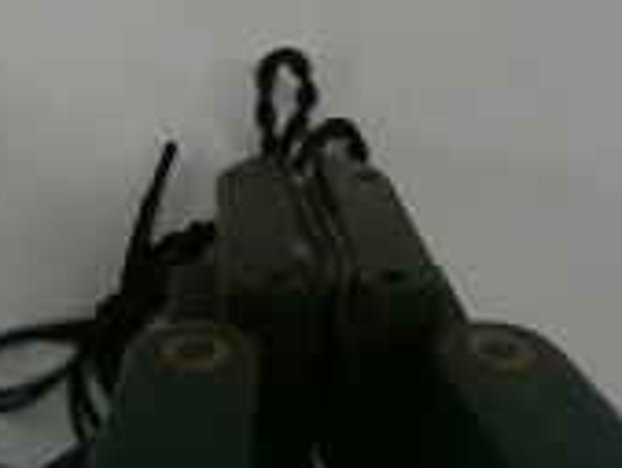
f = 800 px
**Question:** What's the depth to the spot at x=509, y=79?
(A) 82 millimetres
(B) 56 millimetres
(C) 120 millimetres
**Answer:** (C) 120 millimetres

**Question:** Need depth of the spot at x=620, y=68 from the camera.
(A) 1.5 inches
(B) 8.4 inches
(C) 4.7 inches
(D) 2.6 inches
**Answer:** (C) 4.7 inches

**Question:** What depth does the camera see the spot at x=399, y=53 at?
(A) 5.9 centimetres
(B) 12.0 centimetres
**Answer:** (B) 12.0 centimetres

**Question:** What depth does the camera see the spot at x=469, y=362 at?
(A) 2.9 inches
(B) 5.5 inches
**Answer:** (A) 2.9 inches

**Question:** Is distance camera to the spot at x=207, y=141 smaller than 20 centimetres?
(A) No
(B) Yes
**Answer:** (B) Yes

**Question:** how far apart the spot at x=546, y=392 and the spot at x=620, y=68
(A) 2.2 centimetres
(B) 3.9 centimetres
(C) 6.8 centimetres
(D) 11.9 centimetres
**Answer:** (C) 6.8 centimetres

